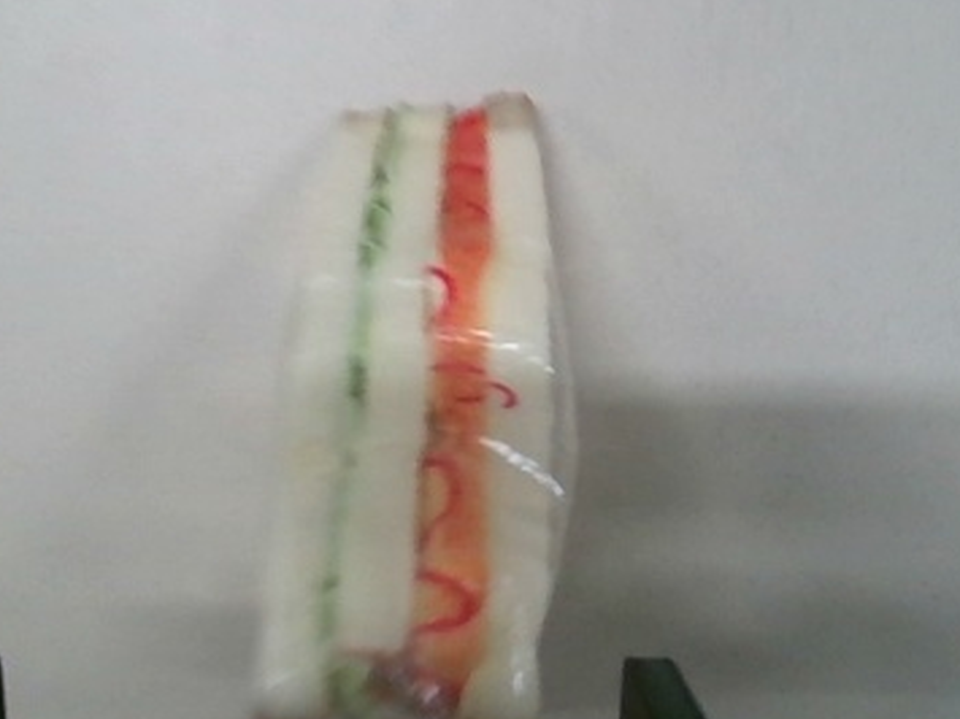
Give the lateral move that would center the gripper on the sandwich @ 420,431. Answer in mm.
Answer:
Maybe 16 mm right.
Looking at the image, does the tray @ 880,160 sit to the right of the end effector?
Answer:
Yes.
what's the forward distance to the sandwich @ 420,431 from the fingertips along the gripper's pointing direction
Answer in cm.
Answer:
It's 3.0 cm.
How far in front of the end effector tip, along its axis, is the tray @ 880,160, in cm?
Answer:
Still 10.0 cm.
